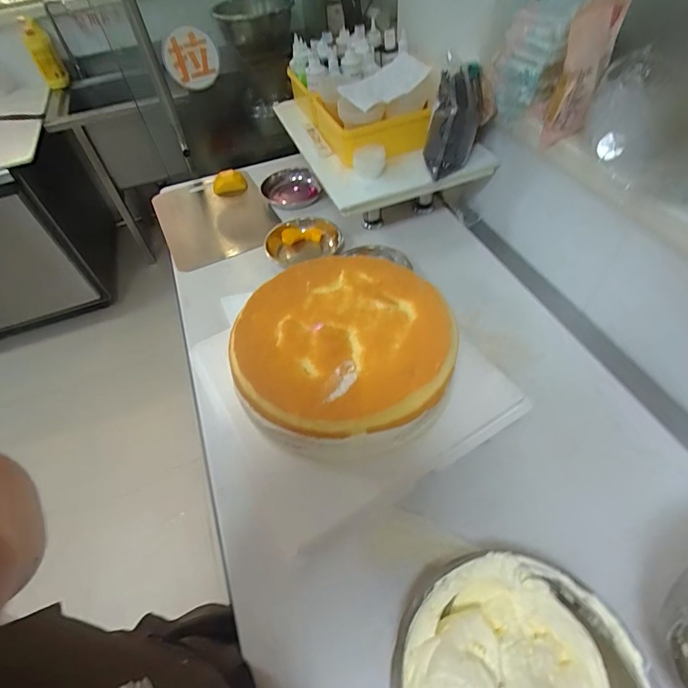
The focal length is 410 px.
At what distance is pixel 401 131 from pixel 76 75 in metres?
2.166

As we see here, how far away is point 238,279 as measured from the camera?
1034mm

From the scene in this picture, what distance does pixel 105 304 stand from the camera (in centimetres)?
215.6

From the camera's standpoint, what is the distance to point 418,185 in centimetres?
90.1

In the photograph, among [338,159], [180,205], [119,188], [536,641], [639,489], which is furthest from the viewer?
[119,188]

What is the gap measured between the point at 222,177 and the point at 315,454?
1.037 metres

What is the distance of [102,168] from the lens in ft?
6.644

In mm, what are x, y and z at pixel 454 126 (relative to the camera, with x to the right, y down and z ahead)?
(214, -421, 791)

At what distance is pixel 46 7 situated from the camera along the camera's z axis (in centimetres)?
173.0

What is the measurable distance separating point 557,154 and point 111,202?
2379 millimetres

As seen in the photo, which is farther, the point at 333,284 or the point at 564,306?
the point at 564,306

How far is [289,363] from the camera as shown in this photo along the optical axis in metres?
0.483

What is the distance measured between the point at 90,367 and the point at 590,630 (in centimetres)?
204.1

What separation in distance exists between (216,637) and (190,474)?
3.667ft

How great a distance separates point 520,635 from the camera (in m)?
0.474

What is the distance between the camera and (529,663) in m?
0.447

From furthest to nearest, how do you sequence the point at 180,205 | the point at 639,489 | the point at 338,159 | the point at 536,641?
the point at 180,205
the point at 338,159
the point at 639,489
the point at 536,641

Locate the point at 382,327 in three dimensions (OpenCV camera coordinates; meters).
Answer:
(0.048, -0.020, 0.508)

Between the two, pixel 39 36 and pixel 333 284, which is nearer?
pixel 333 284

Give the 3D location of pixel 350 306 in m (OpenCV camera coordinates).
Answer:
(0.008, -0.049, 0.532)

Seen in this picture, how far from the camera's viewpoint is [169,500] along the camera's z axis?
4.926 feet

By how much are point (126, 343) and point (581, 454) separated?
6.569 feet

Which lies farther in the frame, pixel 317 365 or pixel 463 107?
pixel 463 107
